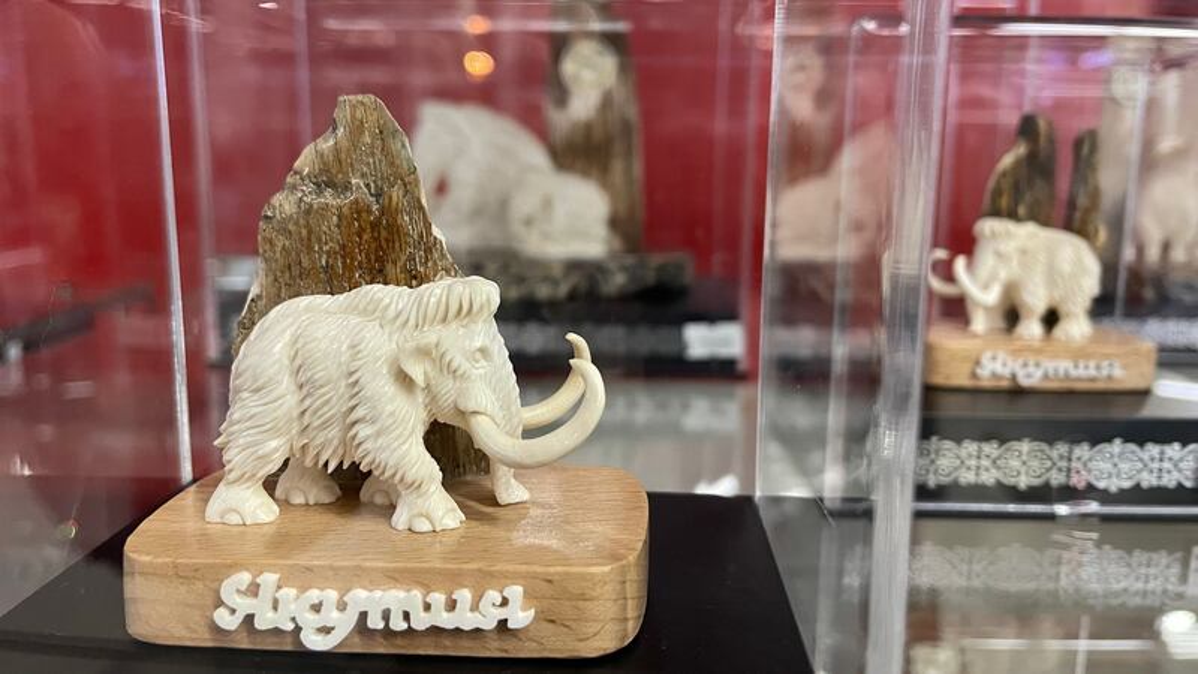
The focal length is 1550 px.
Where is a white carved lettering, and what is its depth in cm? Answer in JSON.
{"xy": [357, 601], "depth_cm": 27.9}
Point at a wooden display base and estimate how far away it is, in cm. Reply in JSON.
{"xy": [367, 556], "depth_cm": 28.3}
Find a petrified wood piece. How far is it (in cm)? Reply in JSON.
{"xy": [354, 234], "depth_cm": 31.2}
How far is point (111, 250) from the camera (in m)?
0.372
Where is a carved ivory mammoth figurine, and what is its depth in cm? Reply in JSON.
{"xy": [385, 403], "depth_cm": 29.1}
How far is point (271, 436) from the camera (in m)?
0.295
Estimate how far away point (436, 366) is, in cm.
29.1
